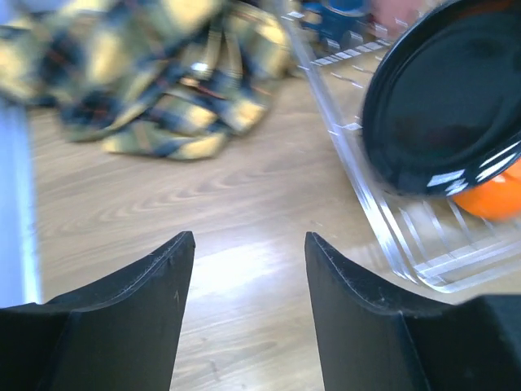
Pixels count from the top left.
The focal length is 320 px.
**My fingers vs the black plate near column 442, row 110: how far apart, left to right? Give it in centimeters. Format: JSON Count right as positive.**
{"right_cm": 14.6}

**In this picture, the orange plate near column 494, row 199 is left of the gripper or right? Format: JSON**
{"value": "right"}

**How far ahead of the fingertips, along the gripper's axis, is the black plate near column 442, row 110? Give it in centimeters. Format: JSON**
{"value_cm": 12.8}

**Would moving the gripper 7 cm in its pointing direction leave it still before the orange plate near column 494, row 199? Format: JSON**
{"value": true}

